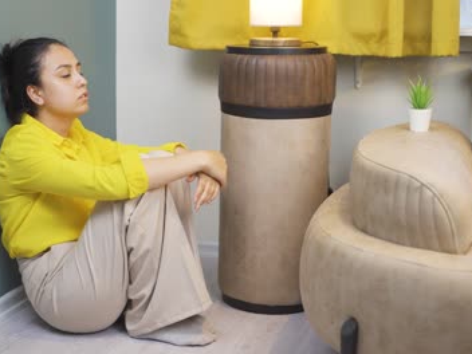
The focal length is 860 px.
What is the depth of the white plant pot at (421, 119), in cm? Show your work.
Edges: (420, 109), (420, 132)
True size ≈ 6.0 cm
Size in pixels = 132 - 109 = 23 px
Distance from the camera = focal length × true size / size in pixels = 860 × 6.0 / 23 = 224.3 cm
